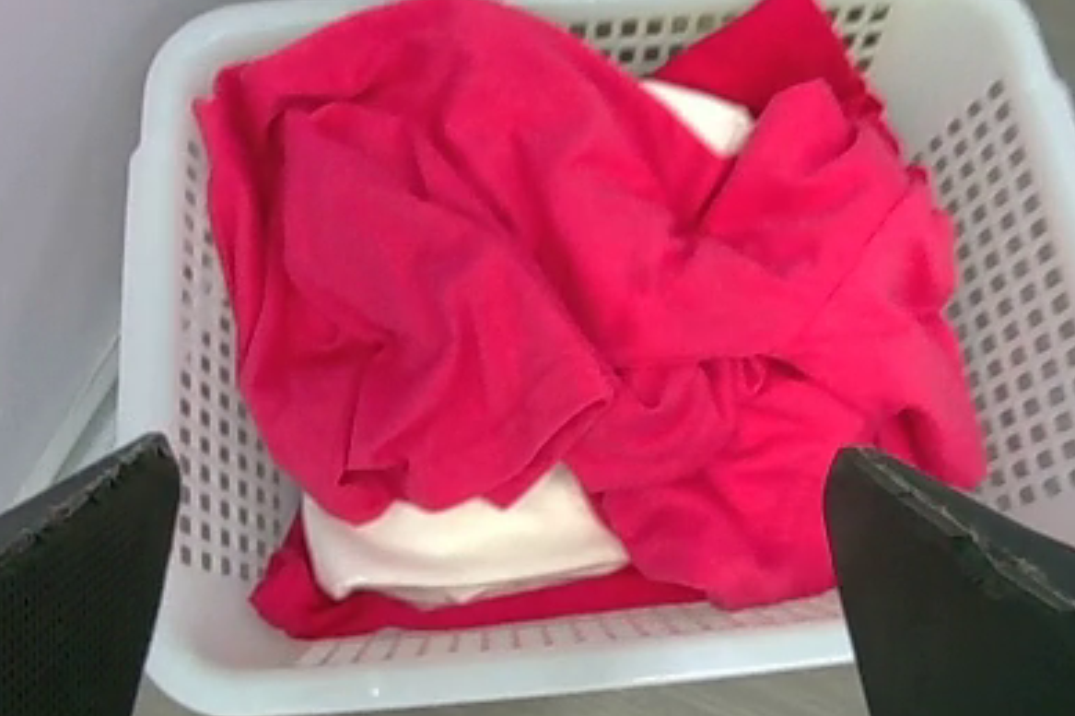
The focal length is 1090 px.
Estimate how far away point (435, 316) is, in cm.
37.5
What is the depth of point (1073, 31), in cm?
55.6
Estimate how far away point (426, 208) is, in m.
0.382
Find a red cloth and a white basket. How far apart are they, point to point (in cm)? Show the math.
Red cloth: pixel (498, 275), depth: about 37.2 cm
White basket: pixel (1065, 380), depth: about 39.3 cm
Offset in the image plane: about 20.9 cm
Depth offset = 39.3 - 37.2 = 2.1 cm
Distance = sqrt(offset in the image plane^2 + depth offset^2) = sqrt(20.9^2 + 2.1^2) = 21.0 cm
